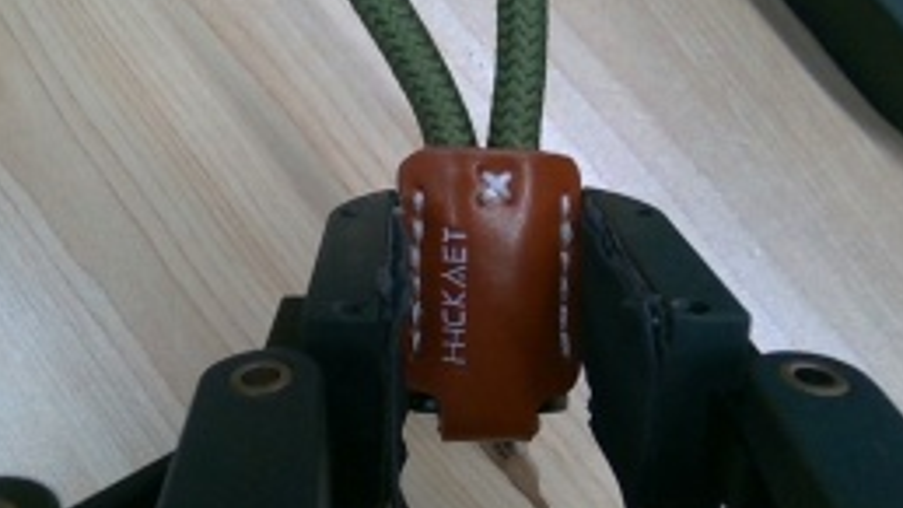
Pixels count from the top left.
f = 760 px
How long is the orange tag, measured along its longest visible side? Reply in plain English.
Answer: At full length, the orange tag measures close to 3.1 centimeters.
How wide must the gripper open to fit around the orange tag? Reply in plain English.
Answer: From the image, the width of the orange tag is estimated at 1.9 centimeters.
